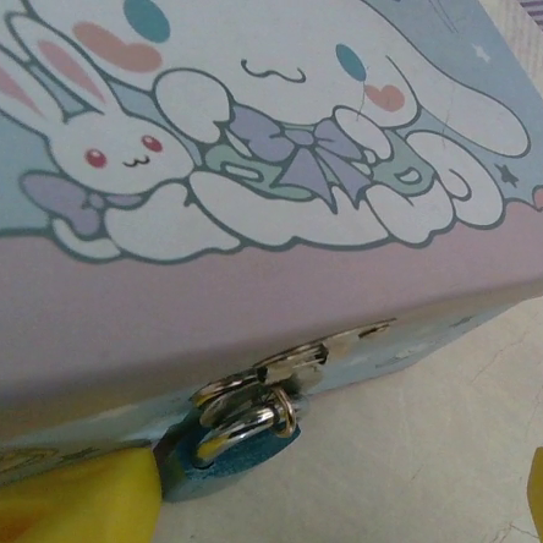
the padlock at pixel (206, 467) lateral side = left
